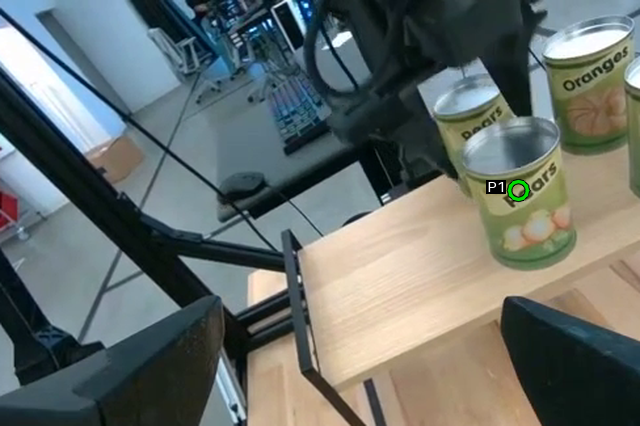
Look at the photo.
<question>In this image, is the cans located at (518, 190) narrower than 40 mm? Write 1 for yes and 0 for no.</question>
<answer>0</answer>
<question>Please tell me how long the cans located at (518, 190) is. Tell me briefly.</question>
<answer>About 118 mm.</answer>
